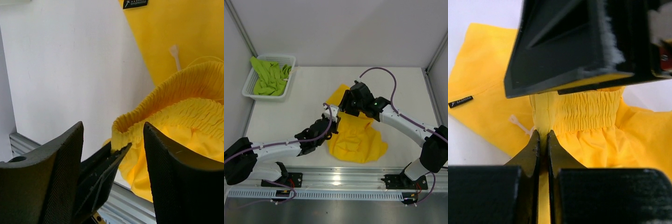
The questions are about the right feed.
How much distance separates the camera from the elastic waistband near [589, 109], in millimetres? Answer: Looks like 229 millimetres.
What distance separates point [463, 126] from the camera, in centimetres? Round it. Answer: Maybe 29 centimetres.
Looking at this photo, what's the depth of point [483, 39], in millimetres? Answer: 379 millimetres or so.
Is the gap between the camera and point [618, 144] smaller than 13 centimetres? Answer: no
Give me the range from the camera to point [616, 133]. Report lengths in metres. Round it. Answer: Maybe 0.28 metres.
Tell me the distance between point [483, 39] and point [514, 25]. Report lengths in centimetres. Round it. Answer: That's roughly 8 centimetres.
